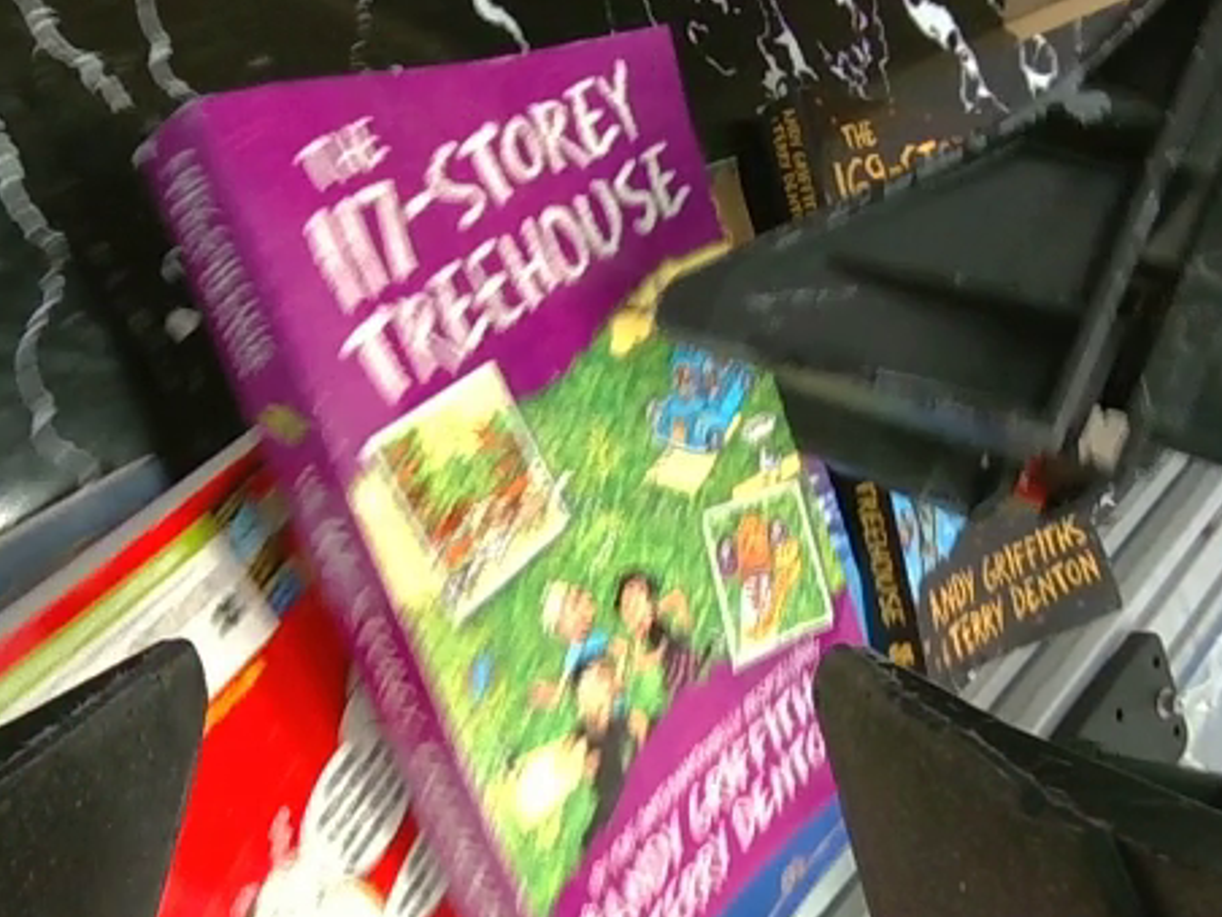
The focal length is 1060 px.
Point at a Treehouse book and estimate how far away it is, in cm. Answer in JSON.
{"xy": [571, 553], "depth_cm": 22.5}
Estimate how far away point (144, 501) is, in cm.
22.0
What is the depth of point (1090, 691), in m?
0.46
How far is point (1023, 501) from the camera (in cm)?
25.1
